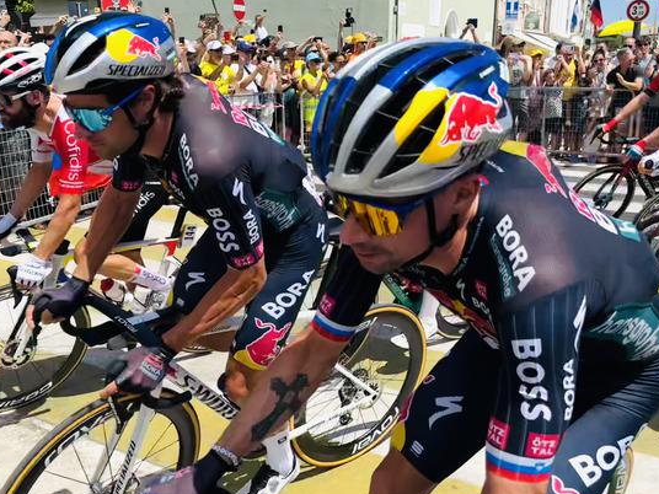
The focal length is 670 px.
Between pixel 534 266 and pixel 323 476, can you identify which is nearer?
pixel 534 266

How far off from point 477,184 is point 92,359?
4.01m

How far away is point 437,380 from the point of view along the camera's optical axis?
2.29 metres

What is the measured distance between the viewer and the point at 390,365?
4.04 m

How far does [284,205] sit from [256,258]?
0.51 metres

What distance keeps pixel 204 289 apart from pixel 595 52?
14694mm

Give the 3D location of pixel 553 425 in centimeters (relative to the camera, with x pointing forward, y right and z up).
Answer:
(155, 51, -41)

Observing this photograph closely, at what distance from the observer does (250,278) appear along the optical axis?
2695mm

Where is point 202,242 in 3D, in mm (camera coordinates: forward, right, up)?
(3282, -630, 22)

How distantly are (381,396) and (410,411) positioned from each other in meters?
1.73

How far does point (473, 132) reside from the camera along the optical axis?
1.55m

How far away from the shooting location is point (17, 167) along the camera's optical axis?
7745 mm

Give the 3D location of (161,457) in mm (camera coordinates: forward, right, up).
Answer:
(3099, -780, -979)

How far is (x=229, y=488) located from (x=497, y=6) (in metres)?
42.1

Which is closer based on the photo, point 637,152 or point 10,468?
point 10,468

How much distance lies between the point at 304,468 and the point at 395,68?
2598 mm

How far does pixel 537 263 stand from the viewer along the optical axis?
155 centimetres

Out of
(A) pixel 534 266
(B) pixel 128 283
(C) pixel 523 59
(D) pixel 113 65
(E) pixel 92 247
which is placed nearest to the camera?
(A) pixel 534 266

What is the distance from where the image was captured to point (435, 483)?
2.23 metres

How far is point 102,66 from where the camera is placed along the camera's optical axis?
8.41 ft

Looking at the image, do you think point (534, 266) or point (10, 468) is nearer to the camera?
point (534, 266)

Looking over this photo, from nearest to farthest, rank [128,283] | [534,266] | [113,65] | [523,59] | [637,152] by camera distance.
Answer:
1. [534,266]
2. [113,65]
3. [128,283]
4. [637,152]
5. [523,59]

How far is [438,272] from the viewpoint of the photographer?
1805mm
